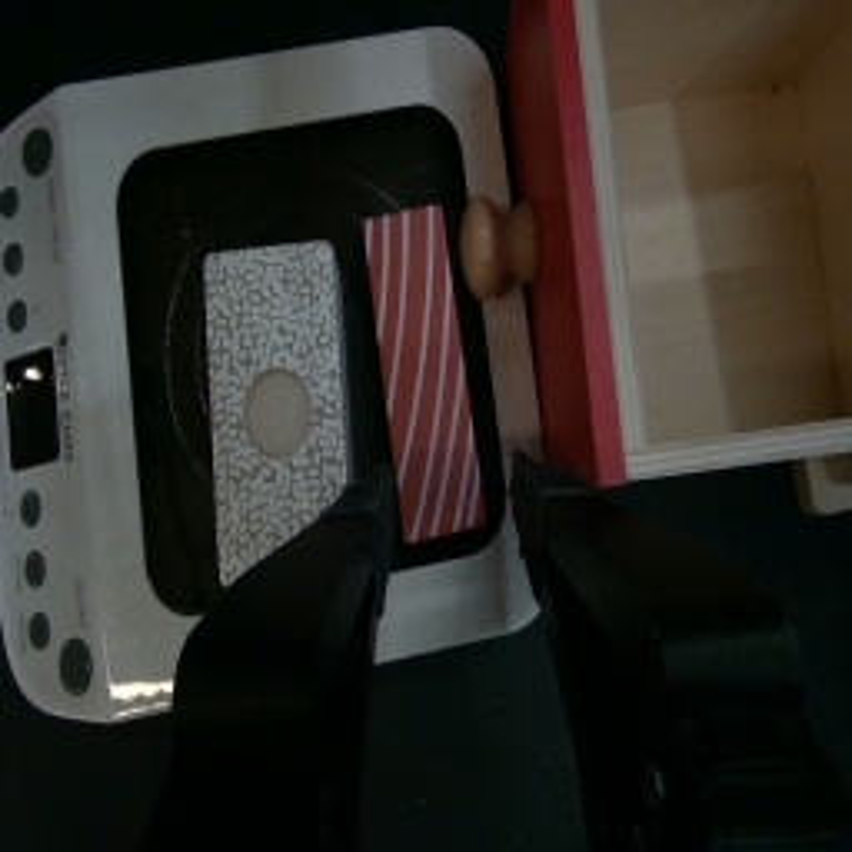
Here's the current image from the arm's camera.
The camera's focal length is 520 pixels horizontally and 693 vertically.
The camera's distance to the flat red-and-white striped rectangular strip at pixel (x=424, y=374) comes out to 16.3 centimeters.
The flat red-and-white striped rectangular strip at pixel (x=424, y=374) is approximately 2.5 centimeters in width.
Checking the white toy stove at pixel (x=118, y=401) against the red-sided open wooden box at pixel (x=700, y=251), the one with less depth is the white toy stove.
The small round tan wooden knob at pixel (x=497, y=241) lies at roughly 15.9 centimeters from the camera.
